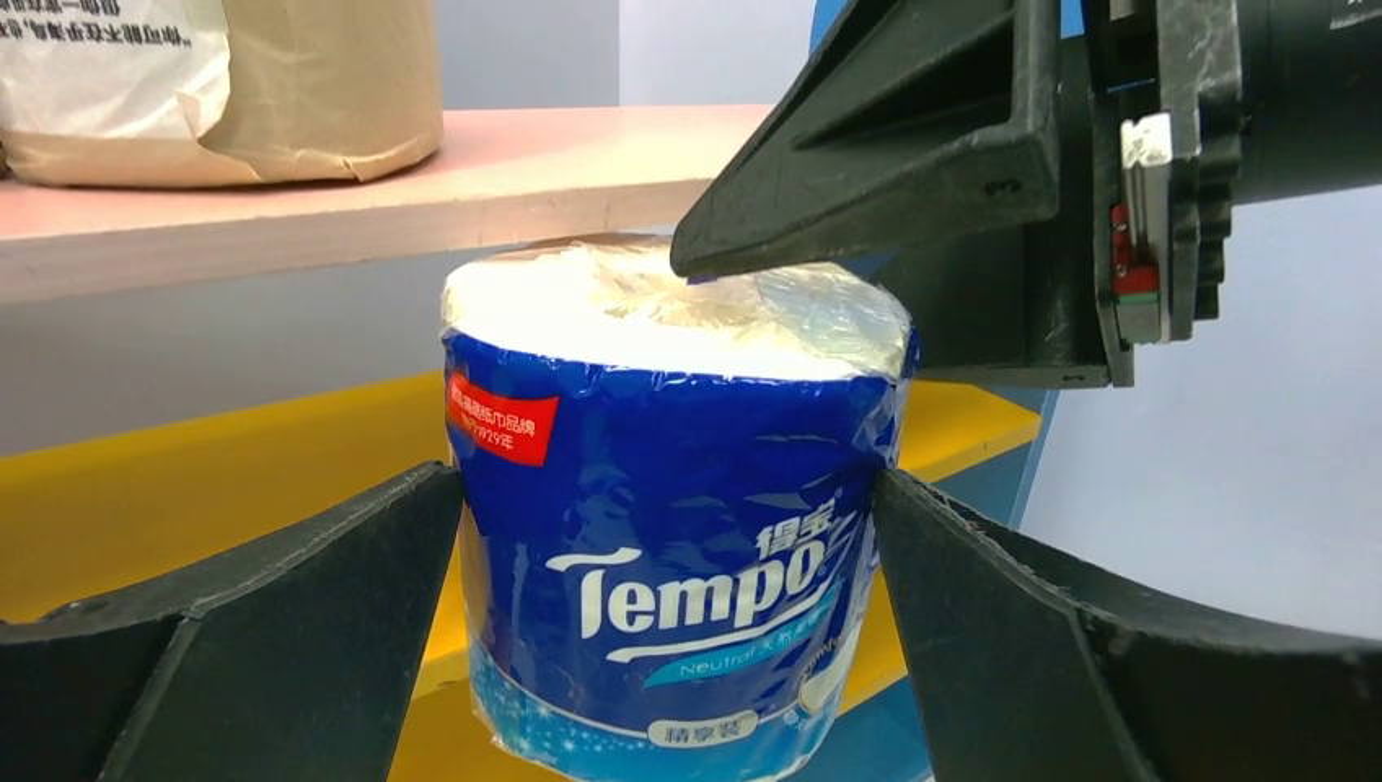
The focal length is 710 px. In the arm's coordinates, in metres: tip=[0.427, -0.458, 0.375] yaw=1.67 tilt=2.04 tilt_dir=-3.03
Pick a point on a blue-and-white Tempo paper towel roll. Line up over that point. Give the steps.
Blue-and-white Tempo paper towel roll: at (673, 411)
Where the gripper would land: (662, 480)
Error right in the picture ~ 0.002 m
Error up in the picture ~ -0.027 m, ignoring height (the point only appears above the landing spot because of the viewpoint)
Picture right, in the arm's axes = (cos(yaw), sin(yaw)) = (cos(1.67), sin(1.67)) = (-0.099, 0.995)
Picture up, in the arm's axes = (-sin(yaw), cos(yaw)) = (-0.995, -0.099)
Move = error right * picture right + error up * picture up = 0.002 * (-0.099, 0.995) + (-0.027) * (-0.995, -0.099) = (0.027, 0.005) m
New position = tip + move = (0.427, -0.458) + (0.027, 0.005) = (0.454, -0.453) m
Distance to move = sqrt(0.027**2 + 0.005**2) = 0.027 m
Lined up to begin with (within 0.02 m)? 0.027 >= 0.02, so no
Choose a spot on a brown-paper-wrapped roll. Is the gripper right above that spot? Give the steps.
Brown-paper-wrapped roll: at (170, 93)
Where the gripper would land: (662, 480)
Error right in the picture ~ -0.102 m
Error up in the picture ~ 0.023 m
Picture right, in the arm's axes = (cos(yaw), sin(yaw)) = (cos(1.67), sin(1.67)) = (-0.099, 0.995)
Picture up, in the arm's axes = (-sin(yaw), cos(yaw)) = (-0.995, -0.099)
Move = error right * picture right + error up * picture up = -0.102 * (-0.099, 0.995) + 0.023 * (-0.995, -0.099) = (-0.013, -0.104) m
New position = tip + move = (0.427, -0.458) + (-0.013, -0.104) = (0.414, -0.562) m
Distance to move = sqrt((-0.013)**2 + (-0.104)**2) = 0.105 m
Lined up (within 0.02 m)? 0.105 >= 0.02, so no
